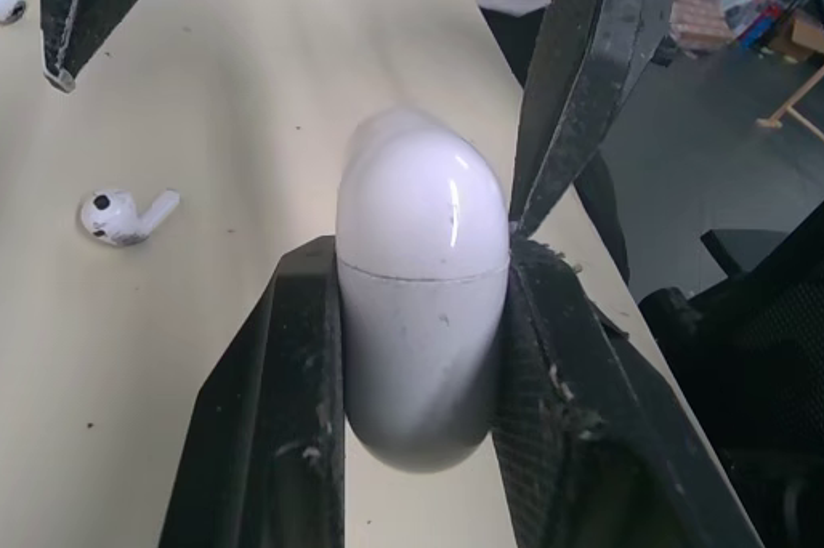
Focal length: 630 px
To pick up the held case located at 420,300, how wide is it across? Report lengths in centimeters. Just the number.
2
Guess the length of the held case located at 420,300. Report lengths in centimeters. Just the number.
4
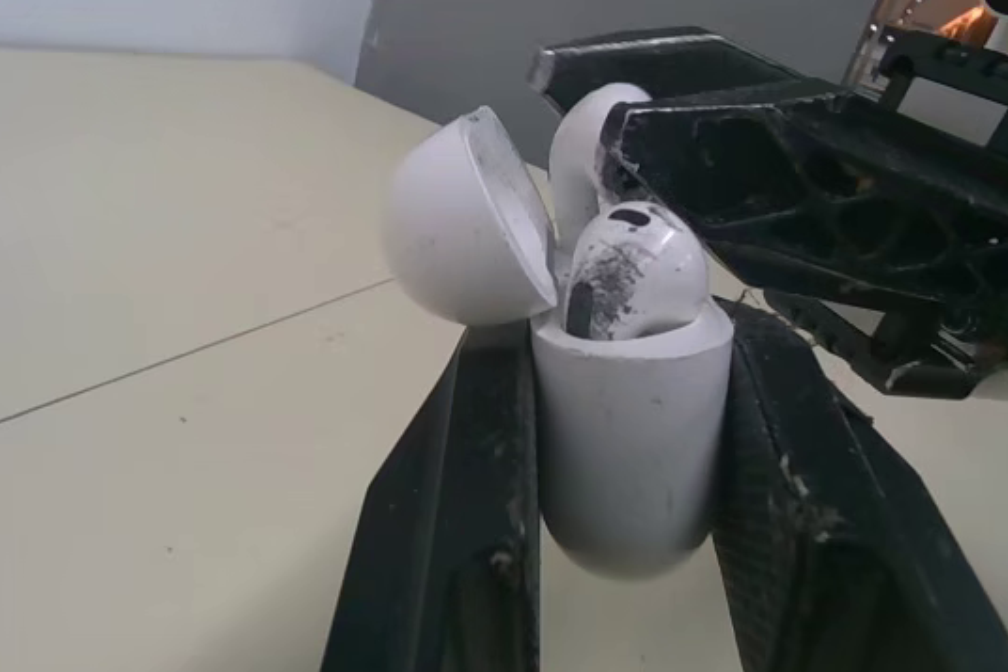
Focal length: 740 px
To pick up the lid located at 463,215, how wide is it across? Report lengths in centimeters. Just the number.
2
